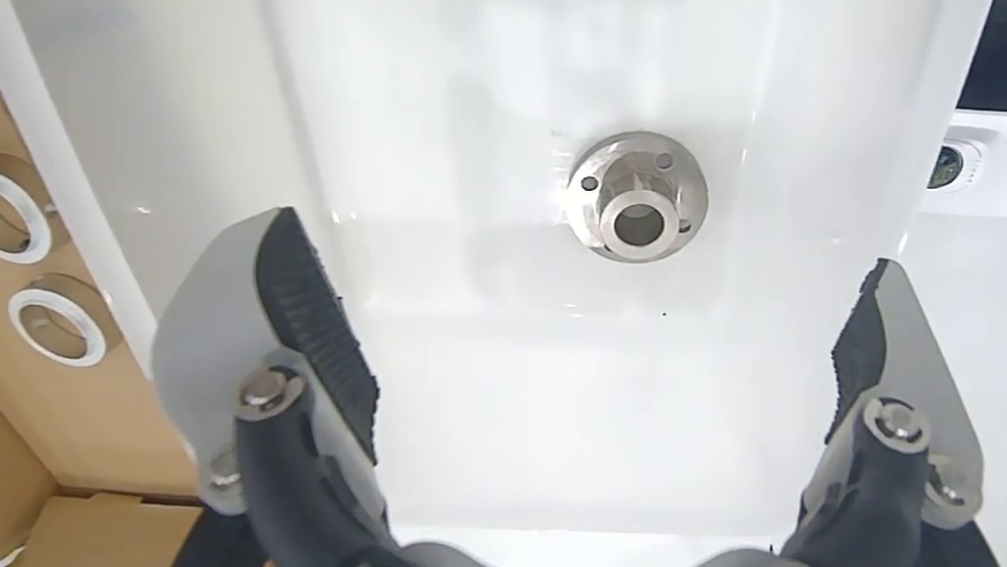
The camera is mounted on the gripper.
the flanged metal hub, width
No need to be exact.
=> 6cm.
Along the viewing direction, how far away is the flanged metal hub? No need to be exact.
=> 20cm.
